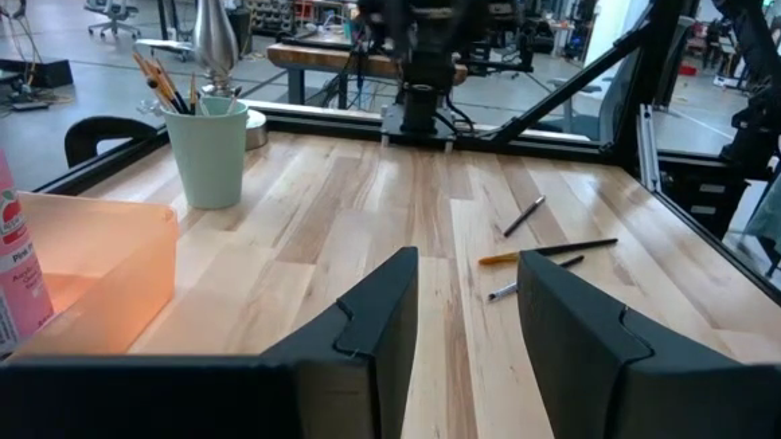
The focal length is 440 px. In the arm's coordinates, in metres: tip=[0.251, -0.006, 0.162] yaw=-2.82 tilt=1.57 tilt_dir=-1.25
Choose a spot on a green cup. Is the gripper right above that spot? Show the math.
Green cup: pixel (207, 136)
Going straight down, the gripper lands: below the image
Gap right in the image ≈ -0.234 m
Gap up in the image ≈ 0.333 m
Image right, in the arm's axes = (cos(yaw), sin(yaw)) = (cos(-2.82), sin(-2.82)) = (-0.949, -0.316)
Image up, in the arm's axes = (-sin(yaw), cos(yaw)) = (0.316, -0.949)
Move = gap right · image right + gap up · image up = -0.234 · (-0.949, -0.316) + 0.333 · (0.316, -0.949) = (0.327, -0.242) m
Target = tip + move = (0.251, -0.006) + (0.327, -0.242) = (0.578, -0.248) m
Length of the move = √(0.327² + (-0.242)²) = 0.407 m
Lined up (within 0.02 m)? 0.407 ≥ 0.02, so no
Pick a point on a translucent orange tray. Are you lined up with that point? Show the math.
Translucent orange tray: pixel (102, 239)
Going straight down, the gripper lands: below the image
Gap right in the image ≈ -0.263 m
Gap up in the image ≈ 0.214 m
Image right, in the arm's axes = (cos(yaw), sin(yaw)) = (cos(-2.82), sin(-2.82)) = (-0.949, -0.316)
Image up, in the arm's axes = (-sin(yaw), cos(yaw)) = (0.316, -0.949)
Move = gap right · image right + gap up · image up = -0.263 · (-0.949, -0.316) + 0.214 · (0.316, -0.949) = (0.317, -0.120) m
Target = tip + move = (0.251, -0.006) + (0.317, -0.120) = (0.568, -0.126) m
Length of the move = √(0.317² + (-0.120)²) = 0.339 m
Lined up (within 0.02 m)? 0.339 ≥ 0.02, so no
